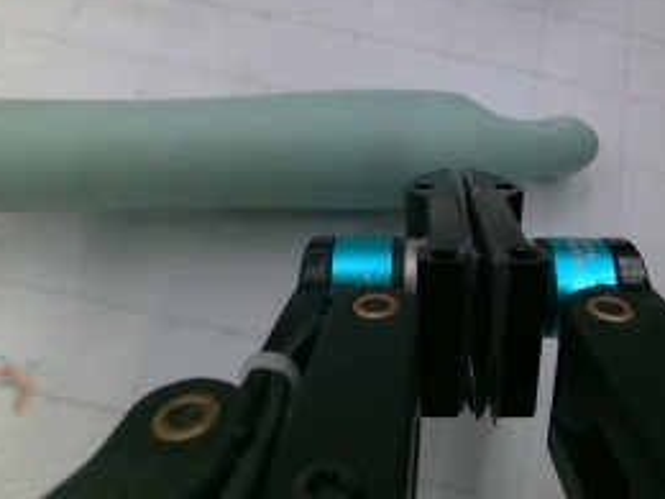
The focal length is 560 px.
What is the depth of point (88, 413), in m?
0.109
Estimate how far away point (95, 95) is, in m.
0.134
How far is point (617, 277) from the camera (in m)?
0.079
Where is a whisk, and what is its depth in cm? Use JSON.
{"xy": [244, 152], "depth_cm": 10.8}
